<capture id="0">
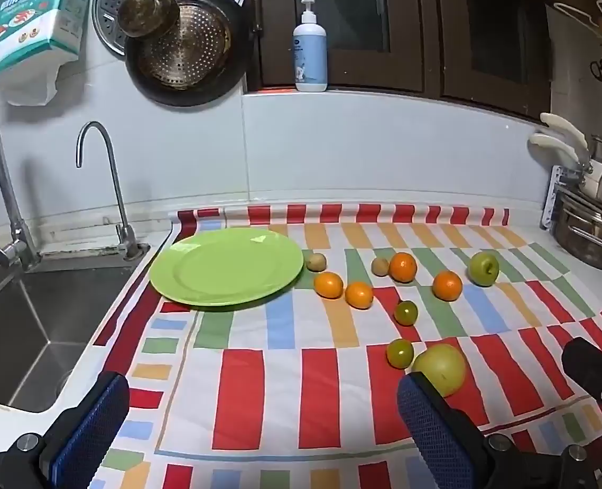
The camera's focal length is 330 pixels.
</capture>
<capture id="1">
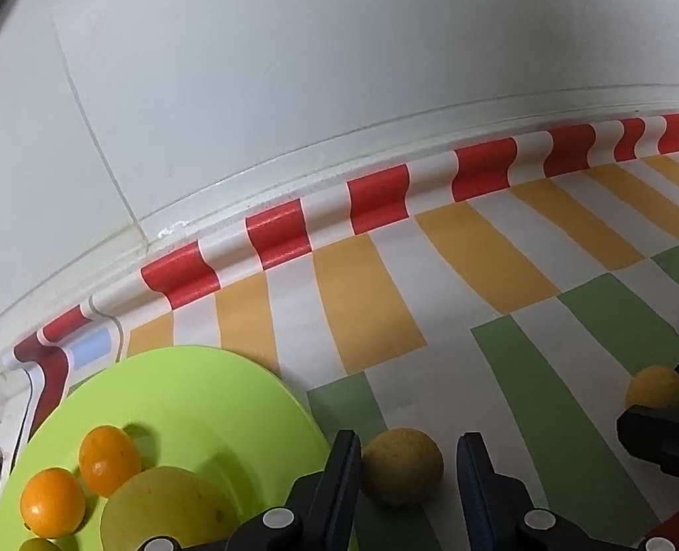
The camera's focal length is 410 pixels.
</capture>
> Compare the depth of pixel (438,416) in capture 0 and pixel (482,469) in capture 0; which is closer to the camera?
pixel (482,469) in capture 0
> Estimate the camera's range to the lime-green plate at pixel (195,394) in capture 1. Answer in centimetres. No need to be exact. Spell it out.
seventeen centimetres
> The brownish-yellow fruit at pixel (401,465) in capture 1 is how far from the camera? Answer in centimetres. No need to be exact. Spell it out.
eleven centimetres
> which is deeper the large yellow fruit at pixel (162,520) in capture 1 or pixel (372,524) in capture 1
pixel (372,524) in capture 1
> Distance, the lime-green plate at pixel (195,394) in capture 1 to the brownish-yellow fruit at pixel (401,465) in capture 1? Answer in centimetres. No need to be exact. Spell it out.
eleven centimetres
